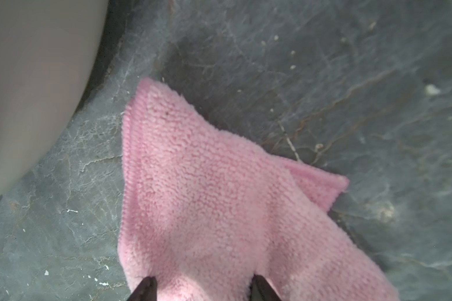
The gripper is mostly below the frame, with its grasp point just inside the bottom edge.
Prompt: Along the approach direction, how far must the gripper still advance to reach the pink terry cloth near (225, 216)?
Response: 0.010 m

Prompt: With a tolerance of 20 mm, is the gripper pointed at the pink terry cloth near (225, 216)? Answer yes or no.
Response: No

